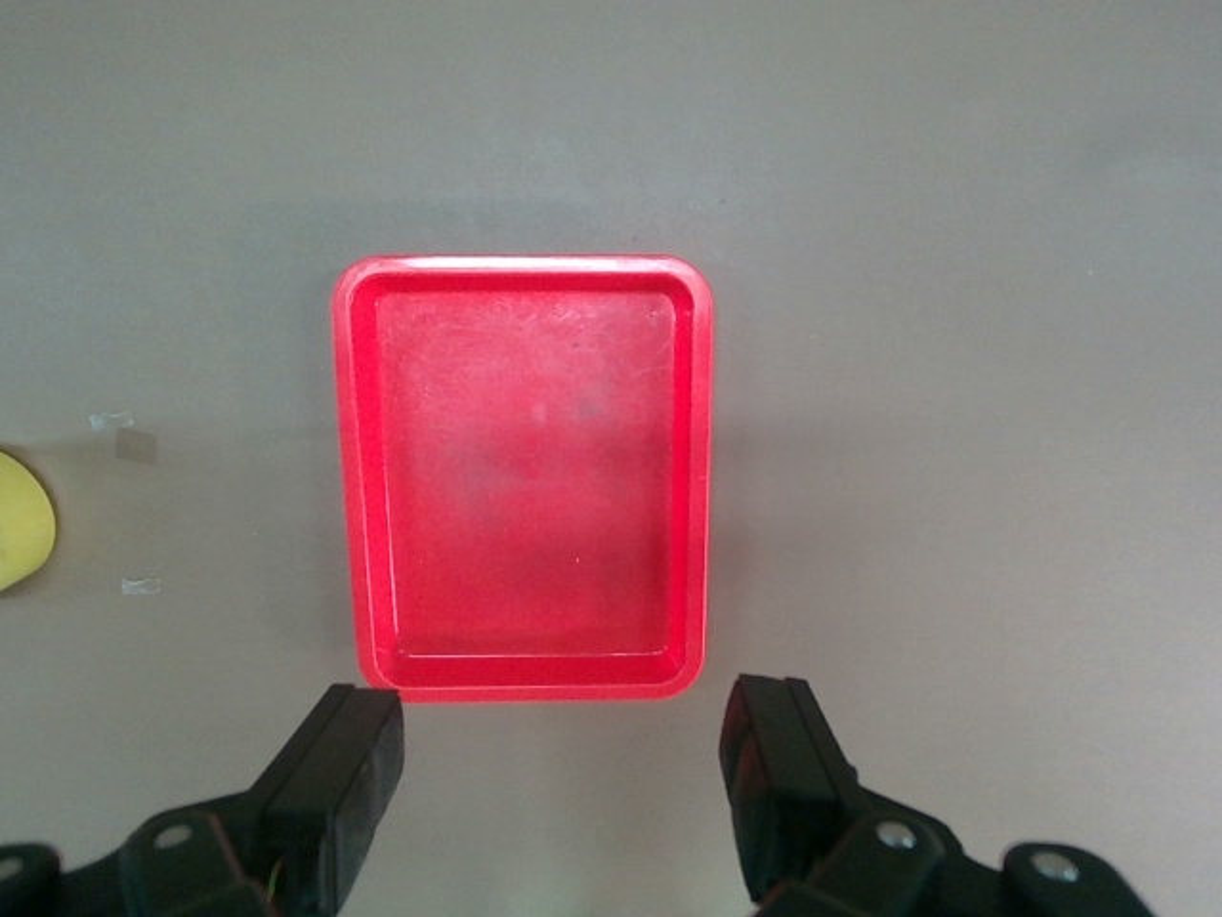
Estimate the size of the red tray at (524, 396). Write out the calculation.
True size ≈ 33.0 cm
Edges: (522, 258), (522, 698)
Apparent size = 698 − 258 = 440 px
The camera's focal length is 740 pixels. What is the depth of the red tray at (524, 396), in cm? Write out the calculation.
Distance from the camera = focal length × true size ÷ apparent size = 740 × 33.0 ÷ 440 = 55.5 cm
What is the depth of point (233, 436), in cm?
55.2
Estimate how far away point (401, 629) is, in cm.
58.5
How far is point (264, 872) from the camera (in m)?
0.14
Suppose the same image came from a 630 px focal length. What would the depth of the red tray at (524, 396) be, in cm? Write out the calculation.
Distance from the camera = focal length × true size ÷ apparent size = 630 × 33.0 ÷ 440 = 47.2 cm
